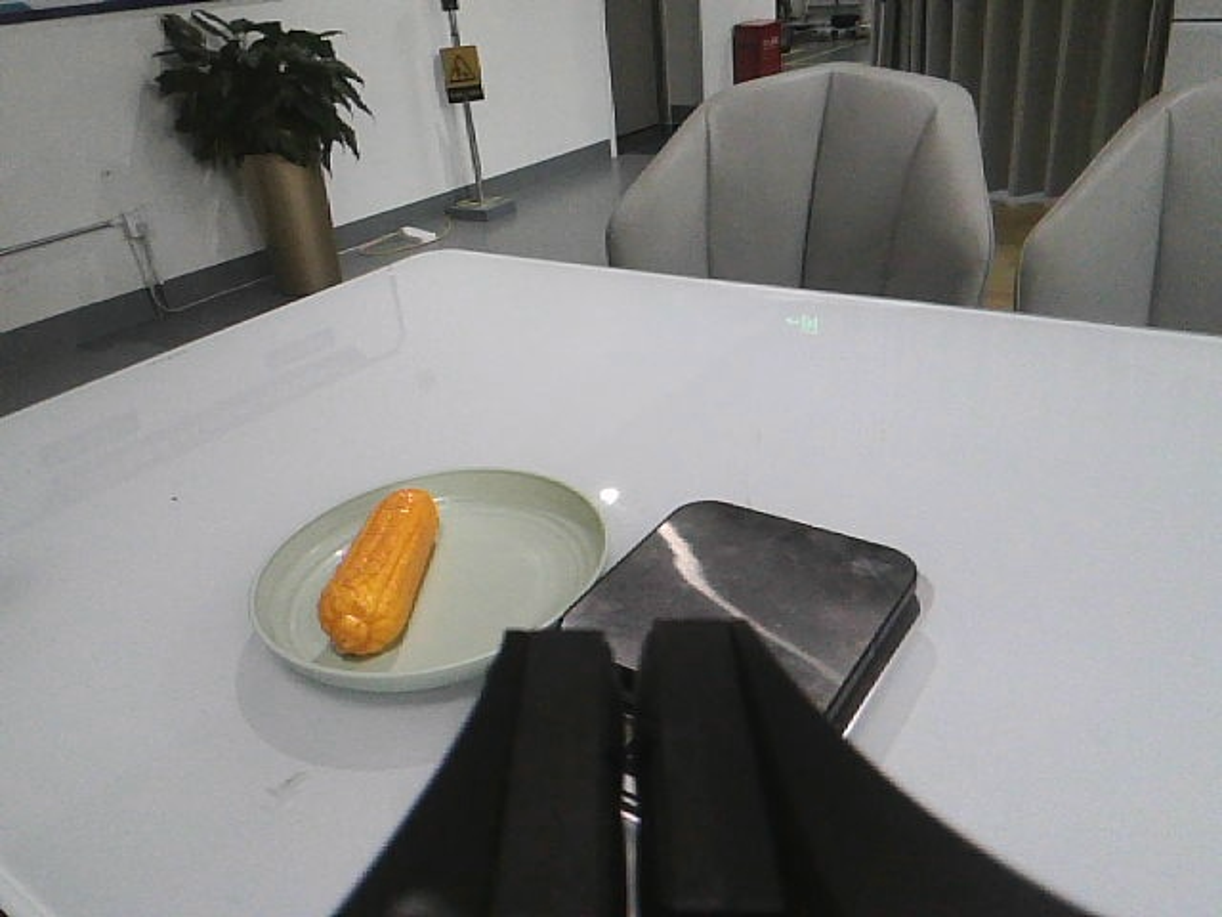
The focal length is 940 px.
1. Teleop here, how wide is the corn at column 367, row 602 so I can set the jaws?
approximately 43 millimetres
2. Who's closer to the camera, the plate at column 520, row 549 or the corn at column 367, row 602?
the corn
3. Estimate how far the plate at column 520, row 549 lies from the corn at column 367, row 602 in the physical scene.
approximately 114 millimetres
